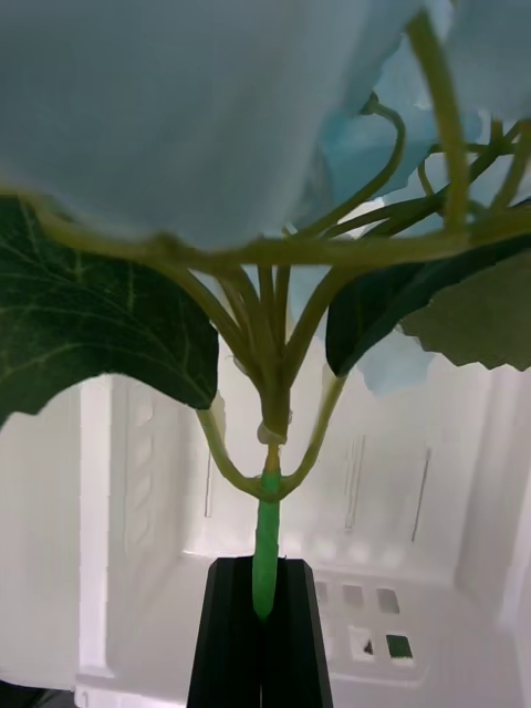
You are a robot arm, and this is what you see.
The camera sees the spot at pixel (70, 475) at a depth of 33.9 cm.
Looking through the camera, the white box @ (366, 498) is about 32.1 cm away.
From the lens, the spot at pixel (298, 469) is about 31.3 cm away.
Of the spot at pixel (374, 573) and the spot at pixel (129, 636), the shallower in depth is the spot at pixel (129, 636).
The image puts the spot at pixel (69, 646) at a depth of 37.5 cm.
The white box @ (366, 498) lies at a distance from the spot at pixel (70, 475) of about 22.9 cm.
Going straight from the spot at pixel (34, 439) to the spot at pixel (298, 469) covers 20.5 cm.
